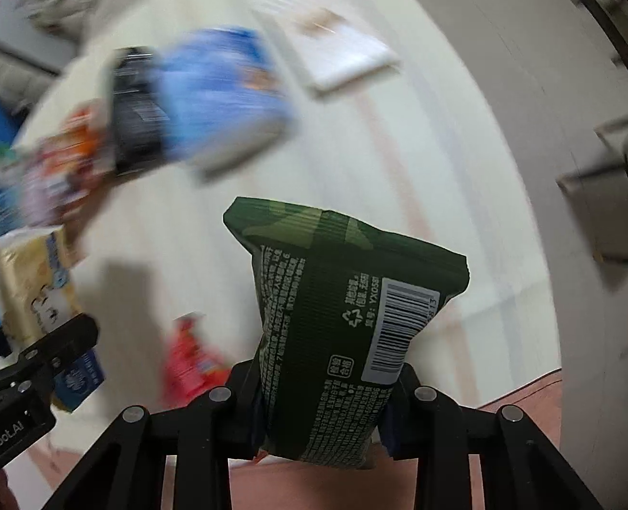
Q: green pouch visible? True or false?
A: True.
